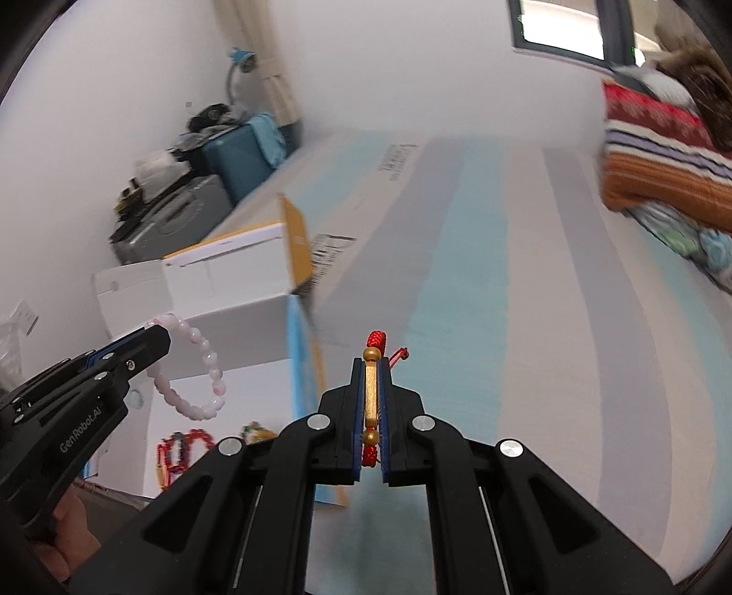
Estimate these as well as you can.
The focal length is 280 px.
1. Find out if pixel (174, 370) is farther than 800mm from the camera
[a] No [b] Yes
[a] No
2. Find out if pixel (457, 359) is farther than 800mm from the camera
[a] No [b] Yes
[a] No
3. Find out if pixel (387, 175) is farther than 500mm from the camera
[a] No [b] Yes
[b] Yes
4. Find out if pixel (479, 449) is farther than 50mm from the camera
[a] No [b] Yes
[b] Yes
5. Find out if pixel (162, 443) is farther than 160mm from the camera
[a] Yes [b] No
[a] Yes
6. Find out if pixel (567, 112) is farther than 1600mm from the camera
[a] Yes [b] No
[b] No
